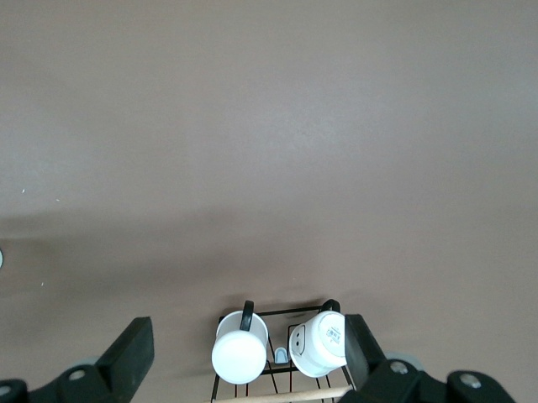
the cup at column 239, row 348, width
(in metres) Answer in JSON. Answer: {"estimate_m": 0.080}
